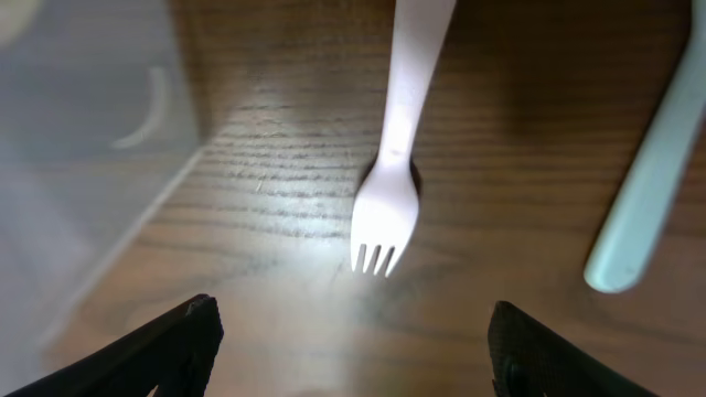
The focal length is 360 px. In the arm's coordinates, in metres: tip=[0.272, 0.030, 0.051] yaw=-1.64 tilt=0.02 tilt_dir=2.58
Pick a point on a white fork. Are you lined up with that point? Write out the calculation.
White fork: pixel (386, 207)
Where the gripper would land: (351, 223)
Offset right in the picture ≈ 0.013 m
Offset up in the picture ≈ 0.008 m
Picture right, in the arm's axes = (cos(yaw), sin(yaw)) = (cos(-1.64), sin(-1.64)) = (-0.069, -0.998)
Picture up, in the arm's axes = (-sin(yaw), cos(yaw)) = (0.998, -0.069)
Move = offset right × picture right + offset up × picture up = 0.013 × (-0.069, -0.998) + 0.008 × (0.998, -0.069) = (0.007, -0.014) m
Target = tip + move = (0.272, 0.030) + (0.007, -0.014) = (0.279, 0.016) m
Length of the move = √(0.007² + (-0.014)²) = 0.016 m
Lined up (within 0.02 m)? 0.016 < 0.02, so yes
